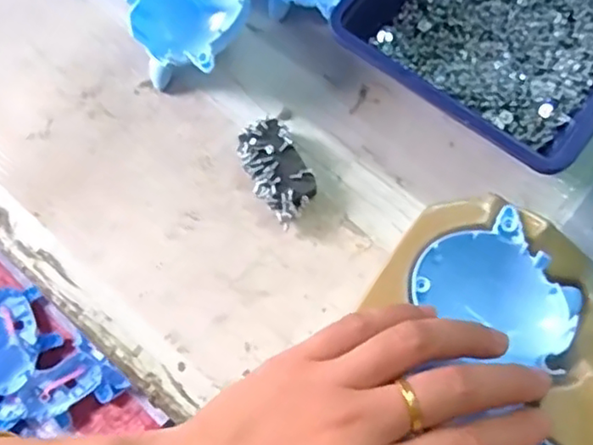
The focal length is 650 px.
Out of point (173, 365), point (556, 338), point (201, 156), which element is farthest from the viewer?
point (201, 156)

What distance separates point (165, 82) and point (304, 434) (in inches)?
9.54

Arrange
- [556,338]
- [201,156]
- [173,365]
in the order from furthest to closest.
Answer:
[201,156] → [173,365] → [556,338]

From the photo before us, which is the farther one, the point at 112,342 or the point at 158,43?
the point at 158,43

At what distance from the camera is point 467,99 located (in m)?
0.351

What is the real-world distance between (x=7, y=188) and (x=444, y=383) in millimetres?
272

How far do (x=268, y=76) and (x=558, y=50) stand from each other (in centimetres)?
16.7

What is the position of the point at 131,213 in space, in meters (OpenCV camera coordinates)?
(-0.093, -0.005, 0.372)

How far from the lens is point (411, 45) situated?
36.8 centimetres

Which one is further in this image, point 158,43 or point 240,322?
point 158,43

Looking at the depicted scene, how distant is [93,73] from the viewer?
399 mm

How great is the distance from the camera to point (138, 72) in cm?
39.4

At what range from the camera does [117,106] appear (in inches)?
15.45

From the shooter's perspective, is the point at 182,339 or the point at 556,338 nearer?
the point at 556,338

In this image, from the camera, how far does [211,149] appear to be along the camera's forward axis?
378mm

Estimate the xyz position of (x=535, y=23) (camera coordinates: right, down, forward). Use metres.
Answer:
(0.133, -0.111, 0.358)

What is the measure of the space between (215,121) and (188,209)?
0.058 meters

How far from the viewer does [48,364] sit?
0.997 metres

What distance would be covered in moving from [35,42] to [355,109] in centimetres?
20.2

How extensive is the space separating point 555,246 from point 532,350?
0.051 metres

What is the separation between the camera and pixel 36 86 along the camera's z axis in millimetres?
393

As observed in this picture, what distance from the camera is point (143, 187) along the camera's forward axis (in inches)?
14.72

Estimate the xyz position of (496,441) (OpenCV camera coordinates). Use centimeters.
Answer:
(7.2, 7.9, 23.3)
